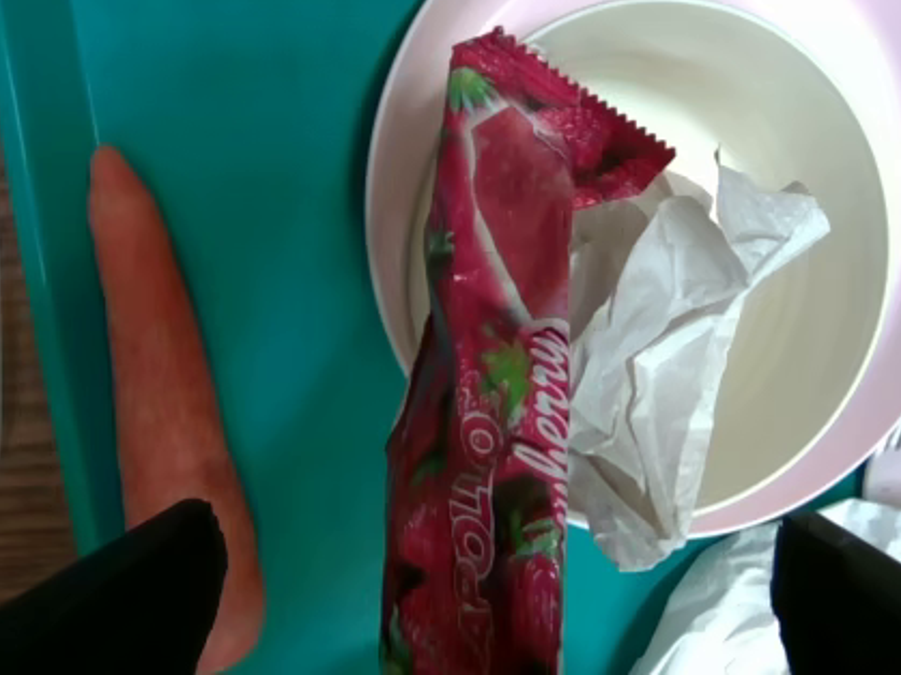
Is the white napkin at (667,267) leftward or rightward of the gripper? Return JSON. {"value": "right"}
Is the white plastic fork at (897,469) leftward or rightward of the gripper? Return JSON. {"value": "right"}
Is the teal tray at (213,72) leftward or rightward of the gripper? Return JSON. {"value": "left"}
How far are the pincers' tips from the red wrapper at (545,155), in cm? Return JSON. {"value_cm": 6.6}
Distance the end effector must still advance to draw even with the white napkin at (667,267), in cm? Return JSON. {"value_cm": 5.0}
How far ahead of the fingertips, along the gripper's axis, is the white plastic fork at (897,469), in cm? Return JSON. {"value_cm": 11.5}
